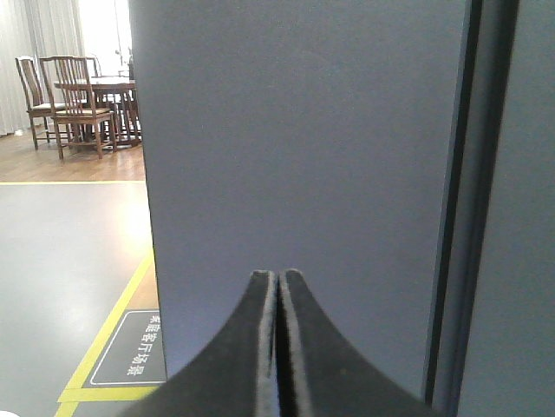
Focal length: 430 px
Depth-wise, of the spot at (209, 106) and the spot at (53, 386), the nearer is the spot at (209, 106).
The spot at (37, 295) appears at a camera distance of 80 inches.
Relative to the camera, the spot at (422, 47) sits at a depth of 18 inches.
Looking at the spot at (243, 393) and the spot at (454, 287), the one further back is the spot at (454, 287).
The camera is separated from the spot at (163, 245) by 22 inches.
